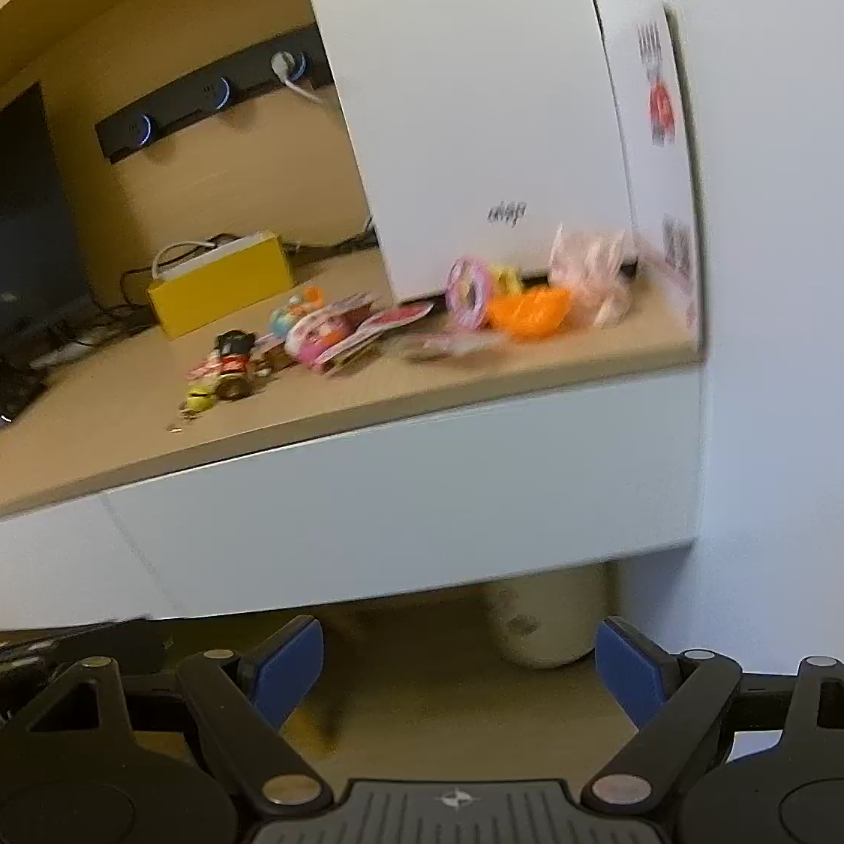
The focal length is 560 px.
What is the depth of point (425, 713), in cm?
109.2
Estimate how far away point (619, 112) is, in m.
0.379
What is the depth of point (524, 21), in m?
0.339
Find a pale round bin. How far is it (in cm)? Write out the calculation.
Position in the image: (545, 617)
Edge pixels: (491, 629), (606, 609)
Span in pixels = sqrt((606 - 491)^2 + (629 - 609)^2) = 117 px
Actual span: about 23.5 cm
Depth = focal length * actual span / span in pixels = 560 * 23.5 / 117 = 112.5 cm
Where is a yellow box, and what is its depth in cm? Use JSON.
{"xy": [244, 271], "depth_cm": 72.5}
